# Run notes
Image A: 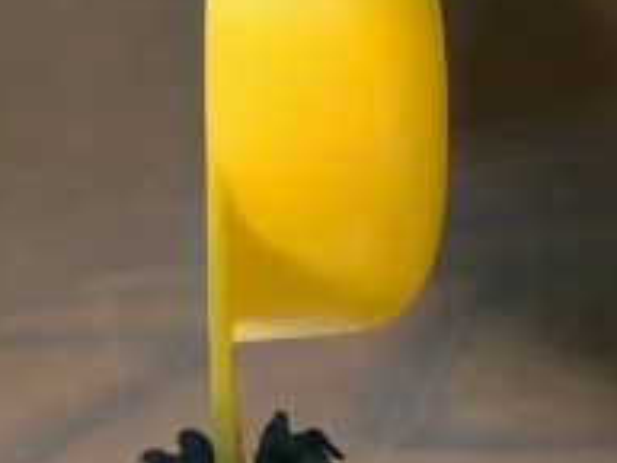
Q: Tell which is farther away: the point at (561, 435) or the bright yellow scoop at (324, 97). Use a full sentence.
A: In this photo, of the point at (561, 435) and the bright yellow scoop at (324, 97), the more distant one is the point at (561, 435).
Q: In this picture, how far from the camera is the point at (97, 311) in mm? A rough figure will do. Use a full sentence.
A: Measured from the camera, the point at (97, 311) is 329 millimeters away.
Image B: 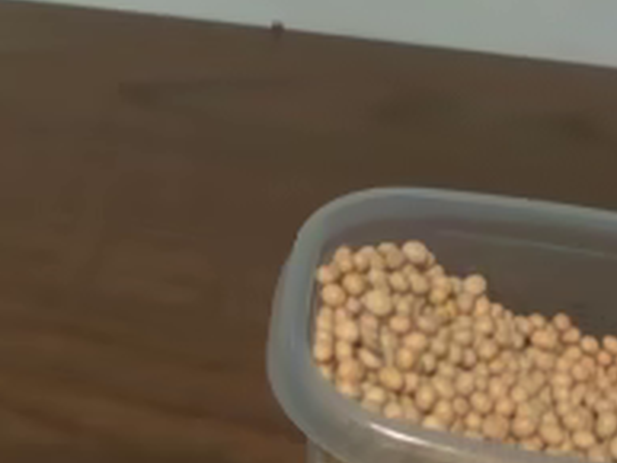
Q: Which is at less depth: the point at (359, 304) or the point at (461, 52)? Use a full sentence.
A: For the point at (359, 304) versus the point at (461, 52), closer to the camera is the point at (359, 304).
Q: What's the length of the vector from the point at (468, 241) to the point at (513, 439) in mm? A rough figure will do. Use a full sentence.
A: A string stretched from the point at (468, 241) to the point at (513, 439) would measure 67 millimeters.
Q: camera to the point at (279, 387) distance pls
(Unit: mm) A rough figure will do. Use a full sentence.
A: The depth of the point at (279, 387) is 264 millimeters.
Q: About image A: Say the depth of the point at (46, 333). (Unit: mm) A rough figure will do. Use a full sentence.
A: The camera sees the point at (46, 333) at a depth of 329 millimeters.
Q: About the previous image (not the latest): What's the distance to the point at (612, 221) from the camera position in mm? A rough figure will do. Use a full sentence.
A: The distance from the camera to the point at (612, 221) comes out to 324 millimeters.
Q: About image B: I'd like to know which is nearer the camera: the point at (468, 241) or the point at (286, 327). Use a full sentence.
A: When the point at (468, 241) and the point at (286, 327) are compared by distance to the camera, the closer is the point at (286, 327).
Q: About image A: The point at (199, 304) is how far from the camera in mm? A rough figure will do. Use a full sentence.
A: From the lens, the point at (199, 304) is about 328 millimeters away.
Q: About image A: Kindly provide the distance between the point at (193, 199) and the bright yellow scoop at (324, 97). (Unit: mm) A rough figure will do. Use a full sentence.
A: Between the point at (193, 199) and the bright yellow scoop at (324, 97), the distance is 230 millimeters.
